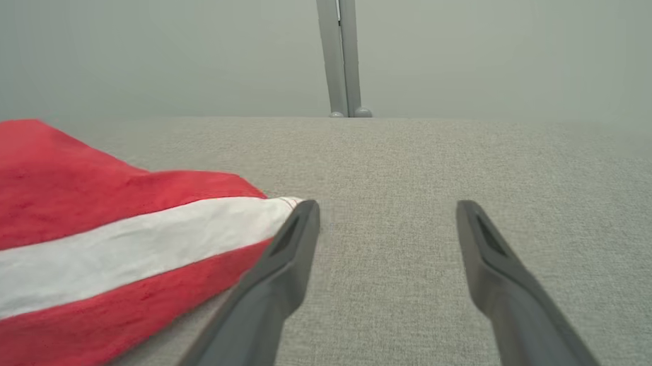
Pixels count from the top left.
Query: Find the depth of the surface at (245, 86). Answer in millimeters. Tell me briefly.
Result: Measured from the camera, the surface at (245, 86) is 751 mm away.
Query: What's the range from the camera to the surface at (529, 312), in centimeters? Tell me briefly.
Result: The surface at (529, 312) has a depth from the camera of 6.4 cm.
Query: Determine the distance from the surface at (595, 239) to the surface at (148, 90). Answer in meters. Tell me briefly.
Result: The estimated distance from the surface at (148, 90) to the surface at (595, 239) is 0.838 m.
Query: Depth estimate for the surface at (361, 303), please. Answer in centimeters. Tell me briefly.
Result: The distance between the lens and the surface at (361, 303) is 20.3 cm.
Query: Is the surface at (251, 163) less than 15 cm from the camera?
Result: no
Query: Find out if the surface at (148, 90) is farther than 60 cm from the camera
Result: yes
